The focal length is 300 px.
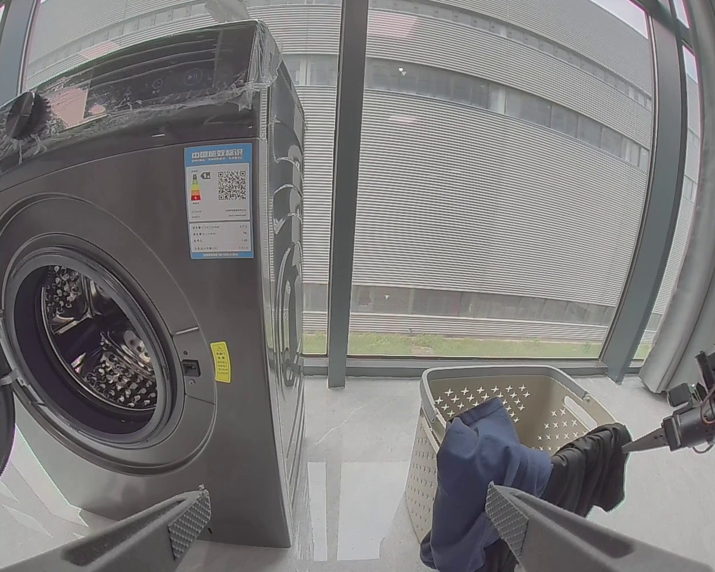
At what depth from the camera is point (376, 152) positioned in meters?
1.03

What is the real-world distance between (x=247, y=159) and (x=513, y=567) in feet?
2.63

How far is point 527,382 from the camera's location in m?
0.63

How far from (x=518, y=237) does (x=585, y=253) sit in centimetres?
40.3

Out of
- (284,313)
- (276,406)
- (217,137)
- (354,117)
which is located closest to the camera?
(217,137)

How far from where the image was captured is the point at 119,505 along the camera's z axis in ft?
1.30

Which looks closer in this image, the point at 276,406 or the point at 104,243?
the point at 104,243

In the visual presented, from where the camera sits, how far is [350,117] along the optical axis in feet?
2.76

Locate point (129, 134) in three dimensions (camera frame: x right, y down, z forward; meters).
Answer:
(-0.220, -0.162, 0.238)

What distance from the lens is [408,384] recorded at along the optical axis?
3.749 ft

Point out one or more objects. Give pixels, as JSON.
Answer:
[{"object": "drum", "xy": [96, 346]}]

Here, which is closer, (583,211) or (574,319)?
(583,211)

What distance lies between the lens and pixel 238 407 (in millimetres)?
337

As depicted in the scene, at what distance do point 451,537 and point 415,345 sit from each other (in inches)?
36.72

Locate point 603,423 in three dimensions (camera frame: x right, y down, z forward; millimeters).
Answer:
(514, 255, 459)

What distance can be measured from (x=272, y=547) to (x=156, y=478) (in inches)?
11.40

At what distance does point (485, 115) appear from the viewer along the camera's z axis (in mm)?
1016

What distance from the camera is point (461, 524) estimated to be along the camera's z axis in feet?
1.07
